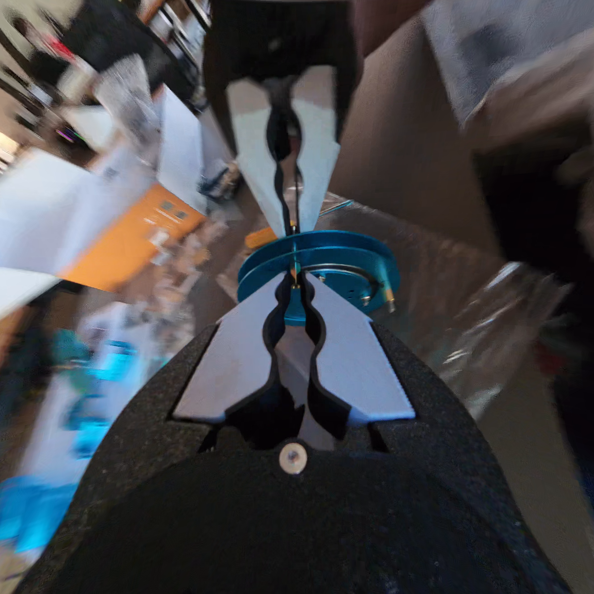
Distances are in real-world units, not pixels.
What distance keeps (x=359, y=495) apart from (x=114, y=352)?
1.505ft

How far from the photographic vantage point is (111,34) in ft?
4.959

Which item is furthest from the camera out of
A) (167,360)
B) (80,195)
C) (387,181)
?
(80,195)

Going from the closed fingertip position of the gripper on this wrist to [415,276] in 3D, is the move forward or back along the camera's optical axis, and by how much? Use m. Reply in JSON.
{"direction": "forward", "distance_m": 0.067}

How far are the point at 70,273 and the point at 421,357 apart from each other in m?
0.572

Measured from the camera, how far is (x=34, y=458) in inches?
17.02

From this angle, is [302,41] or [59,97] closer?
[302,41]

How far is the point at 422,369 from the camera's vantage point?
76mm

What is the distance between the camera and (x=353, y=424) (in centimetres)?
6.6

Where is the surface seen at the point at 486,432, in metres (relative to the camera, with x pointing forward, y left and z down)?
(0.165, -0.126, 0.090)

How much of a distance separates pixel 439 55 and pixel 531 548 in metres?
1.821

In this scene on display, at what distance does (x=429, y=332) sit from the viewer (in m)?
0.200

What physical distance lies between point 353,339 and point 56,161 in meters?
0.821

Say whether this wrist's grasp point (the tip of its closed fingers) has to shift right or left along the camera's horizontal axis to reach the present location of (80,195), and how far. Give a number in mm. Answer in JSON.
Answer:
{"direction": "left", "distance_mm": 494}

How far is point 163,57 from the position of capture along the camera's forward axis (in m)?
1.650

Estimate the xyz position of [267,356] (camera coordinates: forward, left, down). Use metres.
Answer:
(0.080, 0.010, 0.019)

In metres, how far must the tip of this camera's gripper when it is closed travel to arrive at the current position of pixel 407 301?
0.116

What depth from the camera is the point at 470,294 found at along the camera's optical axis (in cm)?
19.4

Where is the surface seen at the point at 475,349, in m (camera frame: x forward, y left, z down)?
(0.182, -0.130, 0.038)

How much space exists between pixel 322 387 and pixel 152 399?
0.152 feet

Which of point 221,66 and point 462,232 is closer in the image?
point 221,66

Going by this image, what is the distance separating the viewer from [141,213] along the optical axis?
1.258 feet

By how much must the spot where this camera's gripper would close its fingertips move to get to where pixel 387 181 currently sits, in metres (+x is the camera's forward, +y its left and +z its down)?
(0.111, -0.096, -0.108)

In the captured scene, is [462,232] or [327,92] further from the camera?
[462,232]

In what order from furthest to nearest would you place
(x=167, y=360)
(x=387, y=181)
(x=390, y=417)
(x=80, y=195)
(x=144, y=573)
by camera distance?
(x=80, y=195) → (x=167, y=360) → (x=387, y=181) → (x=390, y=417) → (x=144, y=573)

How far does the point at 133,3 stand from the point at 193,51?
151.1 centimetres

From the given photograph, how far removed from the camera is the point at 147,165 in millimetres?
474
